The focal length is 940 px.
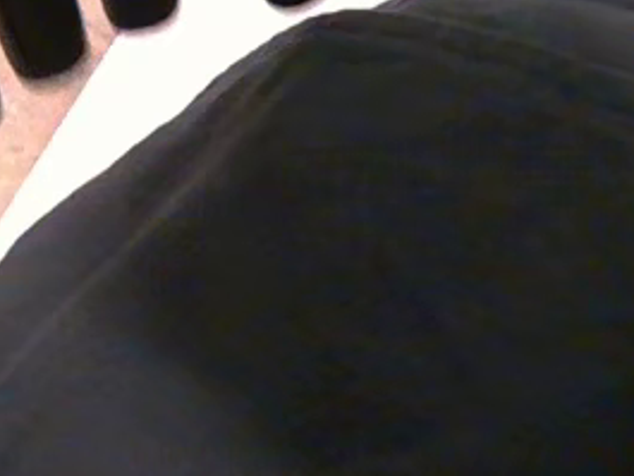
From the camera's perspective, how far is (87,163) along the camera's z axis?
19.19 inches

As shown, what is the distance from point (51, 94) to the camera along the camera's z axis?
1.917 ft

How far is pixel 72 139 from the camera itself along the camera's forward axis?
1.762 ft

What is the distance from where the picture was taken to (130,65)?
1.732 ft
